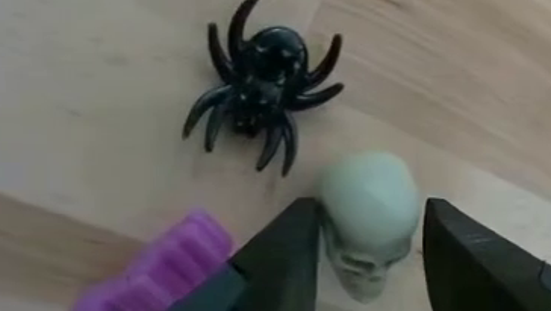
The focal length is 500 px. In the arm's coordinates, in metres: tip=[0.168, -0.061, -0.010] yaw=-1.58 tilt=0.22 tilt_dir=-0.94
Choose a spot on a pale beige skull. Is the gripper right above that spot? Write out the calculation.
Pale beige skull: at (367, 222)
Spot straight below the gripper: (379, 229)
Offset right in the image ~ -0.005 m
Offset up in the image ~ 0.004 m
Image right, in the arm's axes = (cos(yaw), sin(yaw)) = (cos(-1.58), sin(-1.58)) = (-0.009, -1.000)
Image up, in the arm's axes = (-sin(yaw), cos(yaw)) = (1.000, -0.009)
Move = offset right * image right + offset up * image up = -0.005 * (-0.009, -1.000) + 0.004 * (1.000, -0.009) = (0.004, 0.005) m
Target = tip + move = (0.168, -0.061) + (0.004, 0.005) = (0.172, -0.056) m
Length of the move = sqrt(0.004**2 + 0.005**2) = 0.006 m
Lined up (within 0.02 m)? 0.006 < 0.02, so yes
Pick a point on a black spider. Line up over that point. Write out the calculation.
Black spider: at (264, 79)
Spot straight below the gripper: (379, 229)
Offset right in the image ~ -0.024 m
Offset up in the image ~ 0.033 m
Image right, in the arm's axes = (cos(yaw), sin(yaw)) = (cos(-1.58), sin(-1.58)) = (-0.009, -1.000)
Image up, in the arm's axes = (-sin(yaw), cos(yaw)) = (1.000, -0.009)
Move = offset right * image right + offset up * image up = -0.024 * (-0.009, -1.000) + 0.033 * (1.000, -0.009) = (0.033, 0.024) m
Target = tip + move = (0.168, -0.061) + (0.033, 0.024) = (0.201, -0.037) m
Length of the move = sqrt(0.033**2 + 0.024**2) = 0.041 m
Lined up before the move (within 0.02 m)? 0.041 >= 0.02, so no
